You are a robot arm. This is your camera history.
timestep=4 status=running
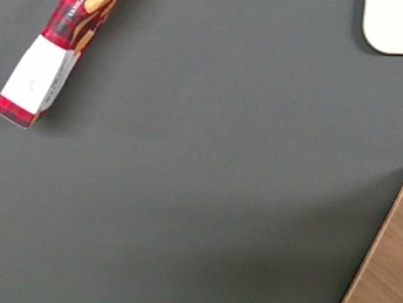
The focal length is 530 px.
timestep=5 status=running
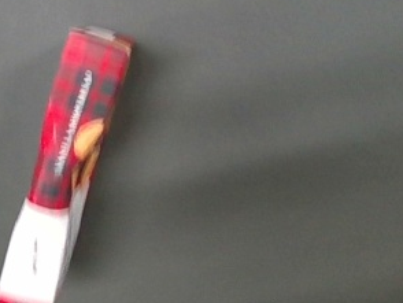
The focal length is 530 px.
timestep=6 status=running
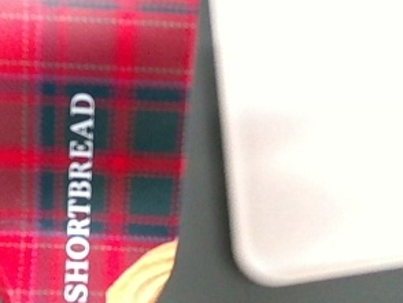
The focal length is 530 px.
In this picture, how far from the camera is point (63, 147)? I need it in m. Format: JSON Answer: {"estimate_m": 0.09}
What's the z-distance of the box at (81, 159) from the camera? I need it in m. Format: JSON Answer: {"estimate_m": 0.09}
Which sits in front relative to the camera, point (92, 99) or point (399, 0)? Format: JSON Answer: {"estimate": "point (92, 99)"}
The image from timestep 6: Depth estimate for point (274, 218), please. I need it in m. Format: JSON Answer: {"estimate_m": 0.40}
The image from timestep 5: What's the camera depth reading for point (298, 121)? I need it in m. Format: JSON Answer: {"estimate_m": 0.46}
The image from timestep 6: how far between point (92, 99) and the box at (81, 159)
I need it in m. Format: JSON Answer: {"estimate_m": 0.01}
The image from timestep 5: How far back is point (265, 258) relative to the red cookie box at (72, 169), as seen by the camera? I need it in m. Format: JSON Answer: {"estimate_m": 0.15}
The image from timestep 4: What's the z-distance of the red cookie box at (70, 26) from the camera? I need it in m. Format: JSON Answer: {"estimate_m": 0.49}
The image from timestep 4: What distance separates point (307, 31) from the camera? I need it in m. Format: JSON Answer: {"estimate_m": 0.63}
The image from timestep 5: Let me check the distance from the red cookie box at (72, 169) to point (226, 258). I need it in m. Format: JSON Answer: {"estimate_m": 0.20}
